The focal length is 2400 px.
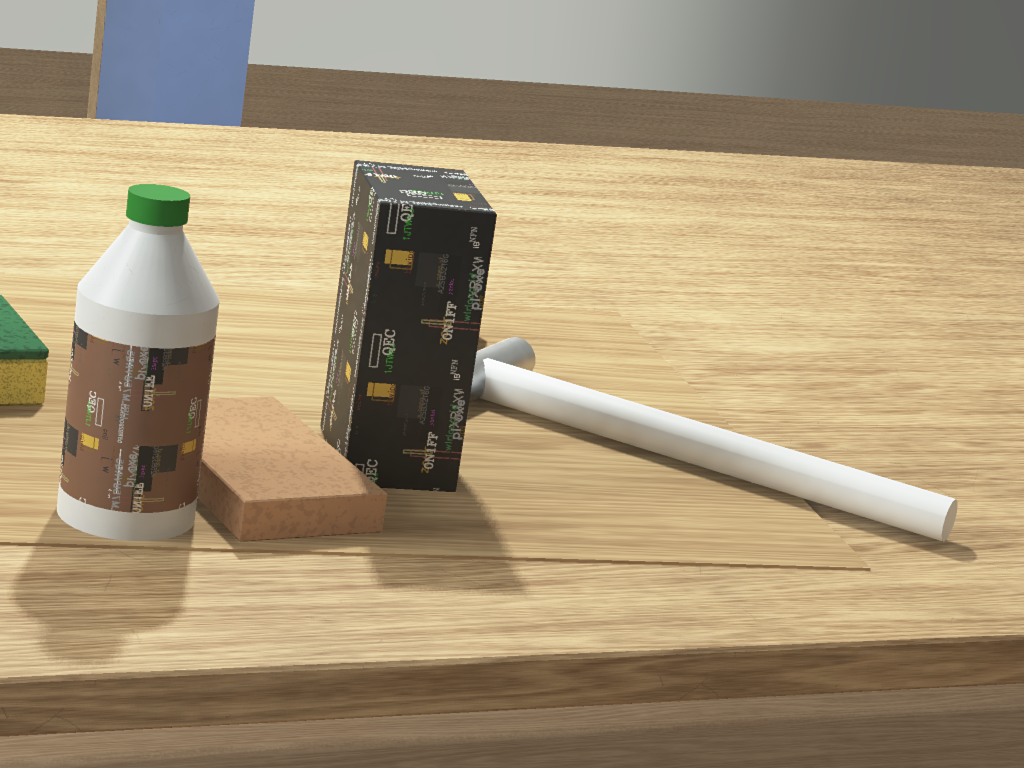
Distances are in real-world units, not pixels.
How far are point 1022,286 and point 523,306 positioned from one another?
0.49m

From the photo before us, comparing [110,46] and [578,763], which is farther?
[110,46]

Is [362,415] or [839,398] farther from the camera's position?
[839,398]

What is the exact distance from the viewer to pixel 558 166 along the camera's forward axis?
2.12m

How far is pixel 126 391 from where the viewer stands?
3.791 feet

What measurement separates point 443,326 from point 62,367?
0.27m

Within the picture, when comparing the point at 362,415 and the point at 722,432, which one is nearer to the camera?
the point at 362,415

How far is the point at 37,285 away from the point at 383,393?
37.2 centimetres

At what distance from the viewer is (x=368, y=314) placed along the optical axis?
1.26m

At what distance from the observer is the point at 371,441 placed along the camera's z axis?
1.29 m

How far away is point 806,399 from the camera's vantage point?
5.157ft

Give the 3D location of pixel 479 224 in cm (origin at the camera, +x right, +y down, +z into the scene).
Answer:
(-1.7, -8.4, 126.0)

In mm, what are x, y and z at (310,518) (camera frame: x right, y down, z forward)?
(-102, 68, 1214)

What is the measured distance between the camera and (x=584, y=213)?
1.97 metres

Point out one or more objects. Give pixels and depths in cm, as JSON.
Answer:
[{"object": "hammer", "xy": [705, 444], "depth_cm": 139.2}]

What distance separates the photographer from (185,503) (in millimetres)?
1193

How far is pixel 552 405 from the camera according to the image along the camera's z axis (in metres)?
1.43

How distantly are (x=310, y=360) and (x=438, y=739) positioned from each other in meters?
1.22
